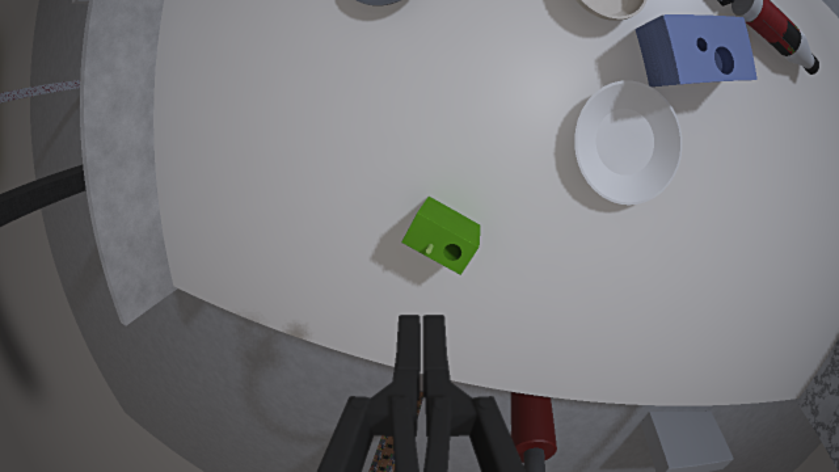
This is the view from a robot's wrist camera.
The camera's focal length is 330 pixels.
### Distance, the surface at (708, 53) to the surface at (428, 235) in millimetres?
360 mm

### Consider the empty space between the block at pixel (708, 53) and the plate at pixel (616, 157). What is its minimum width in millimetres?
5 mm

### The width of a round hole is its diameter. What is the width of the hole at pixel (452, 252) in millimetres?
19 mm

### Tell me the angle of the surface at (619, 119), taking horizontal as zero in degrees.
0°

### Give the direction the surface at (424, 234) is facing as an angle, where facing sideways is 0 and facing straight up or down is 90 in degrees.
90°

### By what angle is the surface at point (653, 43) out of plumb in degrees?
0°

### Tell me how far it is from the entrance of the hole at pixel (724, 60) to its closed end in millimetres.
23 mm

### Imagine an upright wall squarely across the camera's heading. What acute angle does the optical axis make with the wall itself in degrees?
24°

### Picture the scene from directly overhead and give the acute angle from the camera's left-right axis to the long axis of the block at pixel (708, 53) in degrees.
16°

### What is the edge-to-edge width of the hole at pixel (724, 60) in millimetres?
30 mm

